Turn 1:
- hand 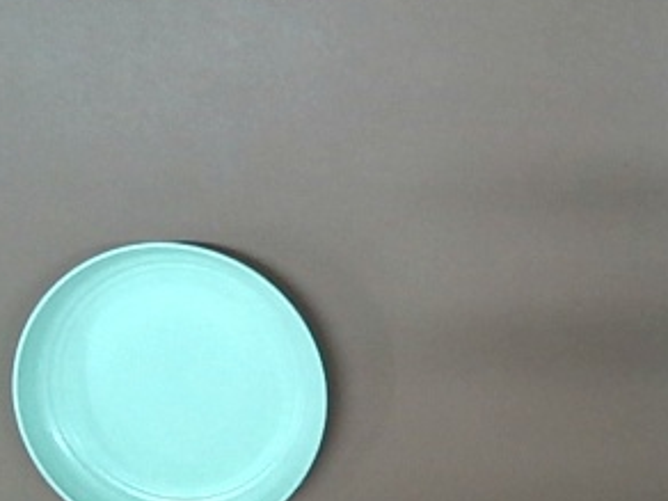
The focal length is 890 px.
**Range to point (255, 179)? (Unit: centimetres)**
~56.9 centimetres.

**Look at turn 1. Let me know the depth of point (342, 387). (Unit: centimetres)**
~58.4 centimetres.

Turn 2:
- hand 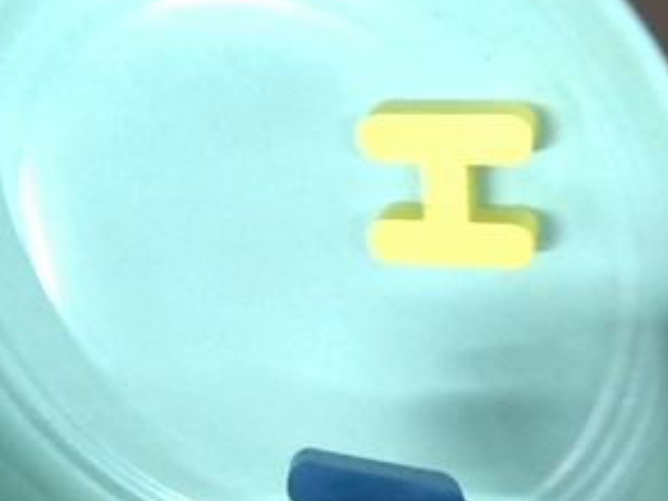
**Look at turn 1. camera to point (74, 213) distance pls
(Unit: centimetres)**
~58.4 centimetres.

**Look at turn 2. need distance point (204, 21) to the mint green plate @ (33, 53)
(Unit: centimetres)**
~4.2 centimetres.

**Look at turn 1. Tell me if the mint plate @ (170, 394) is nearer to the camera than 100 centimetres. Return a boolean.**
True

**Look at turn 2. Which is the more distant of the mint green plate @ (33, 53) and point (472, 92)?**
The mint green plate @ (33, 53).

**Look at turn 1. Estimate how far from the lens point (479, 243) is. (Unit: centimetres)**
~56.1 centimetres.

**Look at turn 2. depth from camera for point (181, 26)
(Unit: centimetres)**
~17.5 centimetres.

